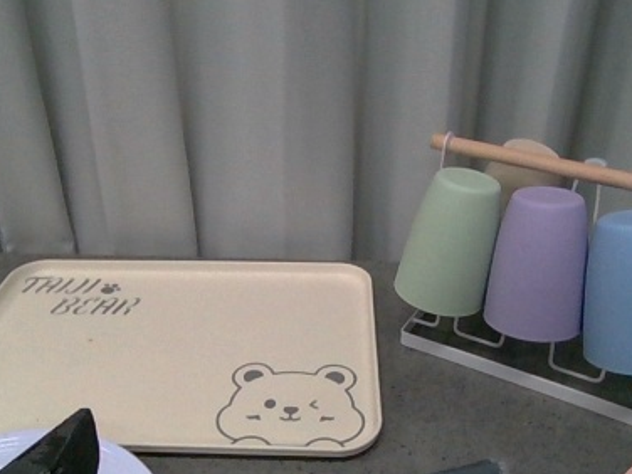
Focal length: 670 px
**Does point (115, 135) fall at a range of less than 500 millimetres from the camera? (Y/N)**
N

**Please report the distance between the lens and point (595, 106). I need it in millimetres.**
711 millimetres or so.

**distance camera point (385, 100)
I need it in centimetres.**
Estimated at 69.4 centimetres.

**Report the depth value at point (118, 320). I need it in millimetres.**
The depth is 649 millimetres.

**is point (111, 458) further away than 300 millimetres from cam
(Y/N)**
Y

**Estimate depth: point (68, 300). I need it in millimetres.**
Looks like 680 millimetres.

